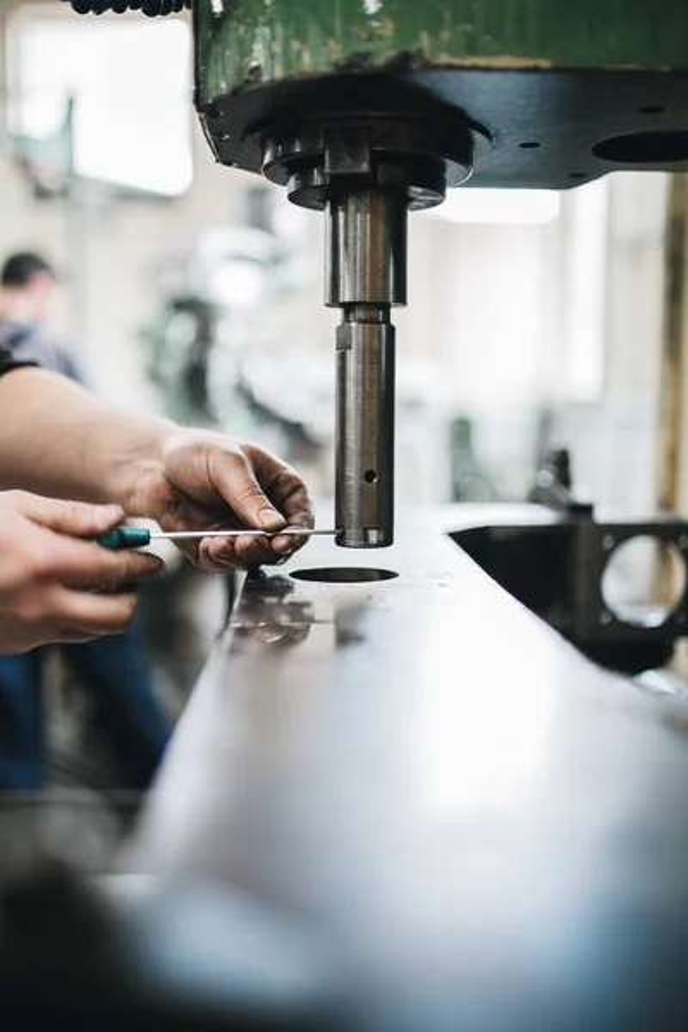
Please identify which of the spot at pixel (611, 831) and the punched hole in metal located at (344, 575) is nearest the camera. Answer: spot at pixel (611, 831)
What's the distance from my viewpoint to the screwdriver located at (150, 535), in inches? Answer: 37
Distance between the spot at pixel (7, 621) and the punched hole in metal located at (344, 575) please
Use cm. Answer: 21
